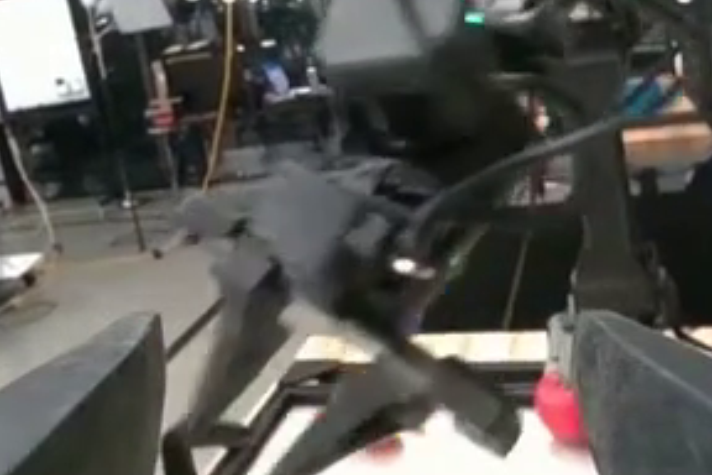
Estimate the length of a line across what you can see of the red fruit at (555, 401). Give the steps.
True size: about 6.5 cm
Edge pixels: (547, 372), (567, 443)
Size in pixels = sqrt((567 - 547)^2 + (443 - 372)^2) = 74 px
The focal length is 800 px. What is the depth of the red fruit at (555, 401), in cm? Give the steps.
Depth = focal length * true size / size in pixels = 800 * 6.5 / 74 = 70.3 cm
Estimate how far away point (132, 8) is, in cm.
473.1
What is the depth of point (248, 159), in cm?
481.8
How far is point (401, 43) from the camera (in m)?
0.312
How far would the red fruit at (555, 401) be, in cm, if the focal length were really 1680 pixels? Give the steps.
Depth = focal length * true size / size in pixels = 1680 * 6.5 / 74 = 147.6 cm
